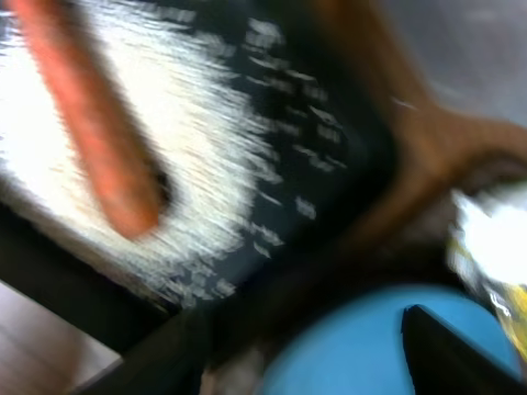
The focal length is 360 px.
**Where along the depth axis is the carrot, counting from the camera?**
16.2 cm

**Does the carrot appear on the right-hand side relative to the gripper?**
no

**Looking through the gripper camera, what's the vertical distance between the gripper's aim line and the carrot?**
3.9 cm up

